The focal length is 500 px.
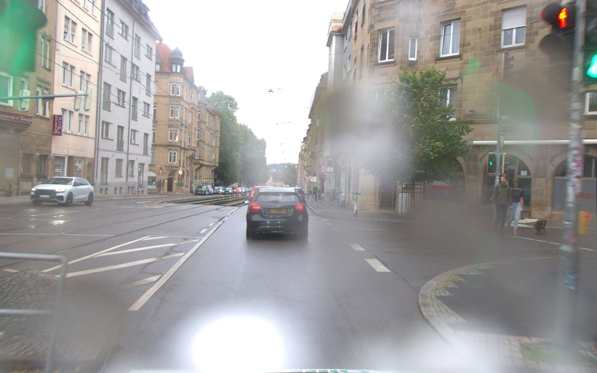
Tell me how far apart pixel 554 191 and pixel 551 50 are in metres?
22.0

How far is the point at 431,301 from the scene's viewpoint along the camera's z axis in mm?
6350

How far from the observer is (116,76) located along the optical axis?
169ft

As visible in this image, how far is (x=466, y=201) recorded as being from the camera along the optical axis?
27011mm

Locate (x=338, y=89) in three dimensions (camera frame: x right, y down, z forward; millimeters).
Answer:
(3337, -8638, 48162)

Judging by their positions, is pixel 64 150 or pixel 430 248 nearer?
pixel 430 248

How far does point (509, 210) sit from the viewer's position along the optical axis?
53.0 ft

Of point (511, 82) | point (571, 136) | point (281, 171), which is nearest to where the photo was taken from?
point (281, 171)

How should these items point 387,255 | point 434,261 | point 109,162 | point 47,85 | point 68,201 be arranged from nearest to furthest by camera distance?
point 434,261 < point 387,255 < point 68,201 < point 47,85 < point 109,162

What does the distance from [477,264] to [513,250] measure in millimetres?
2302

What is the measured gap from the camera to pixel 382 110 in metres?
23.7

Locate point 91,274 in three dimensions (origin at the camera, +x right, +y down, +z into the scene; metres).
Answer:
(-3.39, 1.39, 8.02)

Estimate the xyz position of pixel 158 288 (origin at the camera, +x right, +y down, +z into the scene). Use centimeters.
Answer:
(-207, 143, 718)

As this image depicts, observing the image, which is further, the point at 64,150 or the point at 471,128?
the point at 64,150

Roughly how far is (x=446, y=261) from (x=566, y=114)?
58.0ft

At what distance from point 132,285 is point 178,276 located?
0.87 meters

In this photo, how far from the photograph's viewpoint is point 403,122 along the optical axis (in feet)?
84.8

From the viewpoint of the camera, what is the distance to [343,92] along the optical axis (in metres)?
46.1

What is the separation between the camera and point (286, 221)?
13609 mm

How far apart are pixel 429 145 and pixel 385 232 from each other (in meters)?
7.78

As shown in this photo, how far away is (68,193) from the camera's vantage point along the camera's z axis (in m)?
28.5

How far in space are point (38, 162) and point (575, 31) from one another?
39.8 meters

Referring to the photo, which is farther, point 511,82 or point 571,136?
point 511,82
